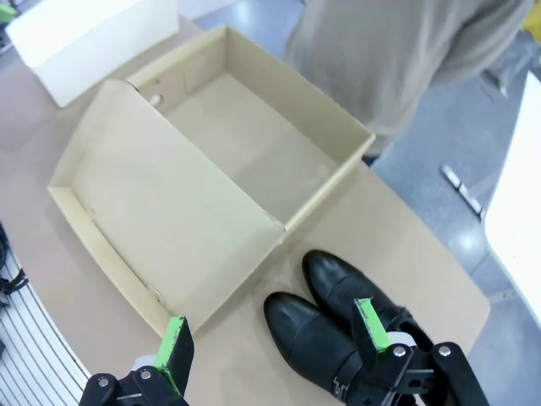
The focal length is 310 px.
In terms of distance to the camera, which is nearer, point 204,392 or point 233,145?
point 204,392

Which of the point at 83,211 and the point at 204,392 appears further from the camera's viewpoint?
the point at 83,211

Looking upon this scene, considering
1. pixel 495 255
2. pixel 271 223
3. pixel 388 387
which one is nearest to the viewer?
pixel 388 387

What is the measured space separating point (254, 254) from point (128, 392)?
293 millimetres

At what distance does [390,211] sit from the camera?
53.3 cm

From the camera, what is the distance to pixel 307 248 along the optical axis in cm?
48.6

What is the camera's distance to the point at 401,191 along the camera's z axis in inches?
63.25

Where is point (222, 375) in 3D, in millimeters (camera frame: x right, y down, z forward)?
(-69, 241, 400)

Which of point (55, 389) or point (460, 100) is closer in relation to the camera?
point (55, 389)

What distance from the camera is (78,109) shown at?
0.519 m

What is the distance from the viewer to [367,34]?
446mm

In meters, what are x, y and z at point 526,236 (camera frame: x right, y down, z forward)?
(0.645, 0.067, 0.578)

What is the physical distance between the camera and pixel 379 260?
49.7 centimetres

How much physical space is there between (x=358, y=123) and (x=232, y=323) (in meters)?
0.352

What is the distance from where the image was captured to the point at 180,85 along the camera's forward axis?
509 mm

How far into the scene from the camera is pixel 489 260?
154.4cm

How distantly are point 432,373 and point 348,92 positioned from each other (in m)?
0.586

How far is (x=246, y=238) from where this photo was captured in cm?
37.5

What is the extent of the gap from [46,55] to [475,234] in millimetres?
2096

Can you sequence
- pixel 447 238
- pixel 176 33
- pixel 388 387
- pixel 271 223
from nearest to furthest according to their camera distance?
pixel 388 387 → pixel 271 223 → pixel 176 33 → pixel 447 238

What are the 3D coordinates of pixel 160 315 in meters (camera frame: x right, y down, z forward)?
(-0.158, 0.151, 0.405)

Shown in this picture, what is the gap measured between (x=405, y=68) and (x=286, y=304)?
427mm

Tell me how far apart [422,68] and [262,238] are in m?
0.393
